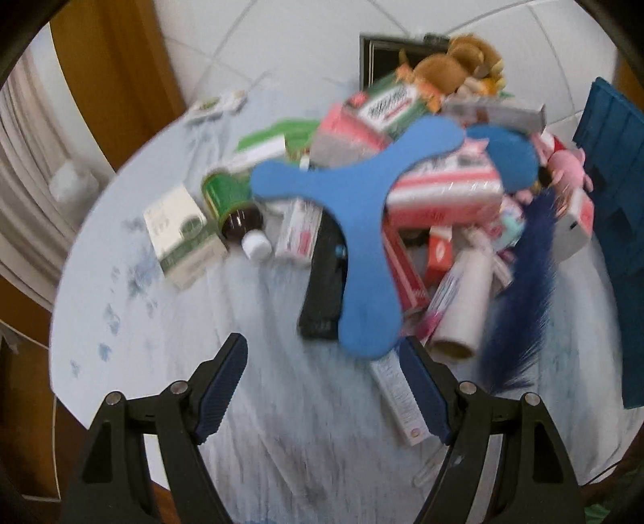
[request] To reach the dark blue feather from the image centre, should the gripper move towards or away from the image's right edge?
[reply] towards
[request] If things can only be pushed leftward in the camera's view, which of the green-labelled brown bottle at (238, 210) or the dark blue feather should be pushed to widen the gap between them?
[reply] the green-labelled brown bottle
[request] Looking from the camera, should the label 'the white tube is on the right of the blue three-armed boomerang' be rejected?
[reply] no
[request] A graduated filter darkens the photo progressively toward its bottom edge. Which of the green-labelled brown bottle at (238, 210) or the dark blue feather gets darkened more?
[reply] the dark blue feather
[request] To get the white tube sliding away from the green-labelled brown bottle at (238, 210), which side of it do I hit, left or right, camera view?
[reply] left
